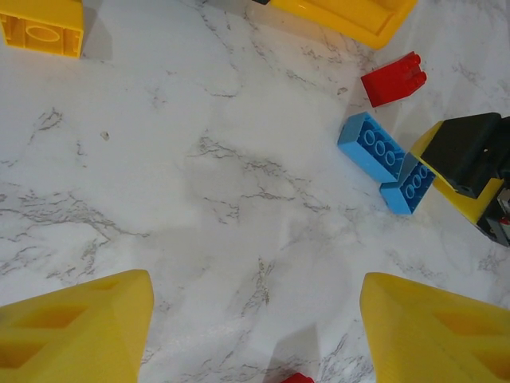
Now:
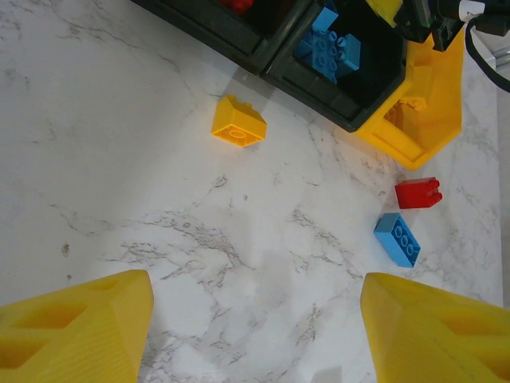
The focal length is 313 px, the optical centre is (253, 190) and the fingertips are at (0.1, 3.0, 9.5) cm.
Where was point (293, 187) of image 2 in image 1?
[191, 105]
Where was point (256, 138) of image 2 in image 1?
[73, 33]
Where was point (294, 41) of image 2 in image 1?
out of view
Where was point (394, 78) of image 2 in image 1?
out of view
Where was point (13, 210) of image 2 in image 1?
out of view
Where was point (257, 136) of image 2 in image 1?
[74, 29]
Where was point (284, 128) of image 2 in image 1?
[156, 18]
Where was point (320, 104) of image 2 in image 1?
out of view
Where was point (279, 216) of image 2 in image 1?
[174, 152]
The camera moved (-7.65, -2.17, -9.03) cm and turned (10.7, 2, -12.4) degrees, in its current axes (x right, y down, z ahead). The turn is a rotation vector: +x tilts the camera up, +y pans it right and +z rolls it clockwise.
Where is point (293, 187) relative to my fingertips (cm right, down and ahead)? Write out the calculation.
In image 1: (191, 105)
Lens distortion: small
Without the rotation = (191, 105) rotated by (-10.7, -2, 12.4) degrees = (195, 153)
Disparity in x = 195 − 293 = -98 px
Pixels from centre = 195 − 253 = -58 px
Depth = (focal length × move right − pixels from centre × move ahead) ÷ disparity = (313 × (-7.65) − (-58) × (-9.03)) ÷ (-98) = (-2394.45 − 523.74) ÷ (-98) = -2918.19 ÷ (-98) = 29.8 cm
Right of the camera = (x − centre x) × depth ÷ focal length = (293 − 253) × 29.8 ÷ 313 = 3.8 cm
Down from the camera = (y − centre y) × depth ÷ focal length = (187 − 190) × 29.8 ÷ 313 = -0.3 cm
Offset = (right, down, depth) − fingertips = (3.8, -0.3, 29.8) − (0.1, 3.0, 9.5) = (3.7, -3.3, 20.3) cm
Between the fingers? no
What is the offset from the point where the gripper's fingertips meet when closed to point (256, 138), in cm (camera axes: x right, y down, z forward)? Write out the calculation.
In image 1: (73, 33)
Lens distortion: small
Without the rotation = (73, 33) rotated by (-10.7, -2, 12.4) degrees = (103, 65)
Disparity in x = 103 − 256 = -153 px
Pixels from centre = 103 − 253 = -150 px
Depth = (focal length × move right − pixels from centre × move ahead) ÷ disparity = (313 × (-7.65) − (-150) × (-9.03)) ÷ (-153) = (-2394.45 − 1354.5) ÷ (-153) = -3748.95 ÷ (-153) = 24.5 cm
Right of the camera = (x − centre x) × depth ÷ focal length = (256 − 253) × 24.5 ÷ 313 = 0.2 cm
Down from the camera = (y − centre y) × depth ÷ focal length = (138 − 190) × 24.5 ÷ 313 = -4.1 cm
Offset = (right, down, depth) − fingertips = (0.2, -4.1, 24.5) − (0.1, 3.0, 9.5) = (0.1, -7.1, 15.0) cm
Between the fingers? no
